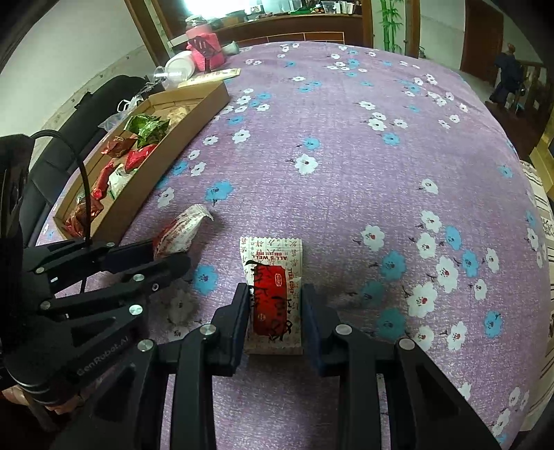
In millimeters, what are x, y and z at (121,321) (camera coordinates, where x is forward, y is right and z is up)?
(71, -68, -39)

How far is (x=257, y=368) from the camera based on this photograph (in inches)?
4.54

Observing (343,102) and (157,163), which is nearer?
(157,163)

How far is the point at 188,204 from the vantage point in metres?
0.195

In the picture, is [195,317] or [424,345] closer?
[424,345]

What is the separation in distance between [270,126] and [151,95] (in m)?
0.288

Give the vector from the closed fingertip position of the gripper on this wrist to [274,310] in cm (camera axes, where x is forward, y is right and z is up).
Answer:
(-2.2, -0.1, -0.3)

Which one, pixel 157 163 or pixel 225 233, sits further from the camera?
pixel 157 163

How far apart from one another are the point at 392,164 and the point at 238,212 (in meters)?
0.150

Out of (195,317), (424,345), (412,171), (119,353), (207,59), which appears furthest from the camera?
(207,59)

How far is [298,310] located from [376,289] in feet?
0.185

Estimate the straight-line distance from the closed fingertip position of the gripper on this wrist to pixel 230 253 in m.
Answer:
0.051

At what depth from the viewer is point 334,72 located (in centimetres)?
29.5

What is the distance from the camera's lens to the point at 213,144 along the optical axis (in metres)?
0.234

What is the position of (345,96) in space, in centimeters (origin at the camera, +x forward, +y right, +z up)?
(24.5, 10.1, 19.5)

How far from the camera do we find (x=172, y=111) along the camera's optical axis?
0.922 feet

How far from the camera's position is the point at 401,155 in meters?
0.175

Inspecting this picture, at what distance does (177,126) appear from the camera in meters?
0.206

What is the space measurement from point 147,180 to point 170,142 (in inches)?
2.02

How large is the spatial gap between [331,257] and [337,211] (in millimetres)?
38

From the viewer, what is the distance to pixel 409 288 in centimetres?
12.0

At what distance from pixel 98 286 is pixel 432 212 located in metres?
0.326

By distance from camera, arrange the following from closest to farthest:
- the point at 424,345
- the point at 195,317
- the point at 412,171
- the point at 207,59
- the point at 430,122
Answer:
1. the point at 424,345
2. the point at 195,317
3. the point at 412,171
4. the point at 430,122
5. the point at 207,59

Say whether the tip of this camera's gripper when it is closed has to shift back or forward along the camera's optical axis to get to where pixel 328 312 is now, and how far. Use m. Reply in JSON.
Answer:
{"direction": "back", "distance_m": 0.043}

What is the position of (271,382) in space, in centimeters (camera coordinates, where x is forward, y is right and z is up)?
(10.9, -0.2, -9.2)

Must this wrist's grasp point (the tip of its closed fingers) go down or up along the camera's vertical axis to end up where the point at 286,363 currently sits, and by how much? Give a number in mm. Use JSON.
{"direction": "down", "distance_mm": 43}

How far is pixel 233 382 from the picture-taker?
0.112 m
